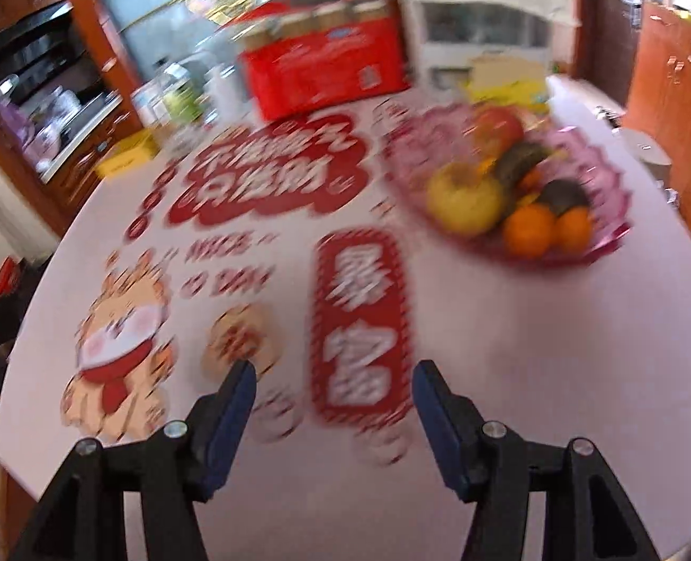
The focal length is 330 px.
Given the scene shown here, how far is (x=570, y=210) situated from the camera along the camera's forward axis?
0.225 metres

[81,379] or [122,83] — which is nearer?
[81,379]

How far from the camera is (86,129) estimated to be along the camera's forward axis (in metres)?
1.139

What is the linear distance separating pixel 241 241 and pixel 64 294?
14.92 inches

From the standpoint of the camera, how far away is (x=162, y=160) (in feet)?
1.931

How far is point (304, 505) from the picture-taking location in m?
0.208

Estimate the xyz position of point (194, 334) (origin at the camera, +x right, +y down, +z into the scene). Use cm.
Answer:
(-16.3, 5.8, 31.8)

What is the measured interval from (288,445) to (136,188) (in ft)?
1.937

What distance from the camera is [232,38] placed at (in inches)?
16.80

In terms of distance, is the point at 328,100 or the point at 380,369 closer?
the point at 380,369

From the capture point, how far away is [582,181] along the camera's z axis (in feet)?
0.954

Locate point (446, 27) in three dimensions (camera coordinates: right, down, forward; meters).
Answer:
(0.166, -0.404, 0.383)

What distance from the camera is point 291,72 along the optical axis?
477mm

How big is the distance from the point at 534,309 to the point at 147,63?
3.087 ft

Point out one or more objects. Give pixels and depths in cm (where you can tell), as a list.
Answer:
- pink scalloped fruit plate [603,171]
- yellow pear [465,198]: 25.3 cm

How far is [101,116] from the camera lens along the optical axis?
122.8cm

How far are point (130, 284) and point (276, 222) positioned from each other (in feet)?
0.761

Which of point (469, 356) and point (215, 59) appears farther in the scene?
point (215, 59)
